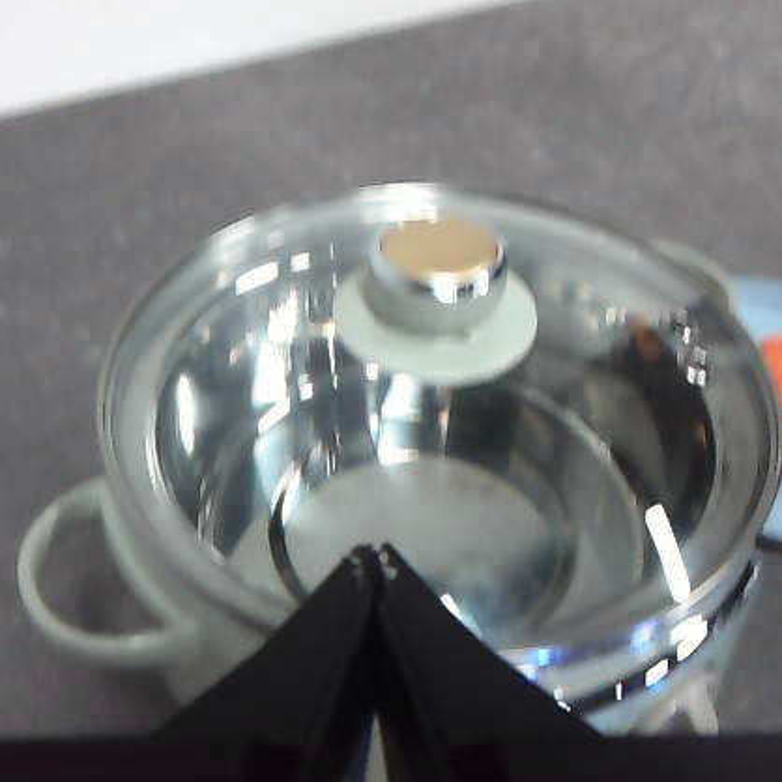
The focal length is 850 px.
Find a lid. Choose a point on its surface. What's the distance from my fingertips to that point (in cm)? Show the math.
Where the fingertips would meet: pixel (373, 573), depth ≈ 13.3 cm
Lid: pixel (477, 382), depth ≈ 27.3 cm
Forward = object depth - fingertip depth = 27.3 - 13.3 = 14.0 cm
Right of the fingertips ≈ 3.4 cm
Down from the fingertips ≈ -3.3 cm
Distance = √(forward² + right² + down²) = √(14.0² + 3.4² + (-3.3)²) = 14.8 cm
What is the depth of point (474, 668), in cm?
9.1
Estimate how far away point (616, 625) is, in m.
0.24
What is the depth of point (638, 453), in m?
0.35
